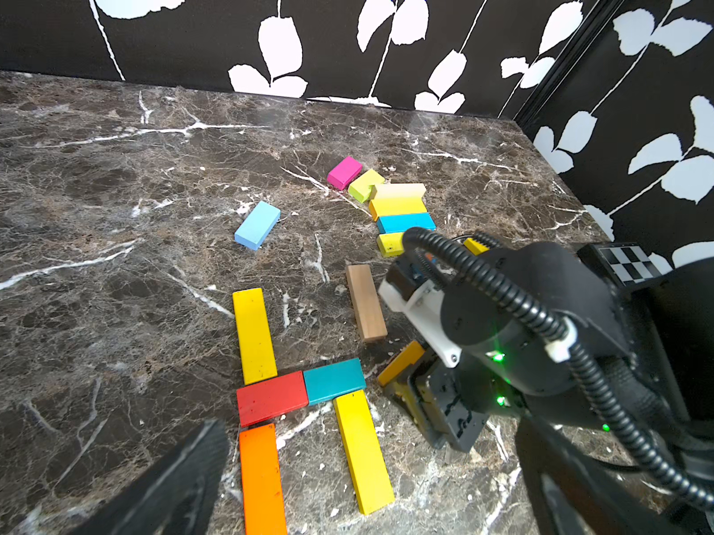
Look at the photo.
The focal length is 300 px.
<question>What's the distance from my viewpoint to the blue block near (x=256, y=226)? Roughly is fine.</question>
<answer>37 cm.</answer>
<question>I need to know: is pixel (x=234, y=174) over 30 cm from the camera? (Y/N)</question>
<answer>Y.</answer>
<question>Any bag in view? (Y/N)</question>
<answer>N.</answer>
<question>Is a teal block visible? (Y/N)</question>
<answer>Y.</answer>
<question>As seen in the photo, which lies farther from the camera: the red block near (x=271, y=398) or pixel (x=213, y=51)?</question>
<answer>Pixel (x=213, y=51).</answer>
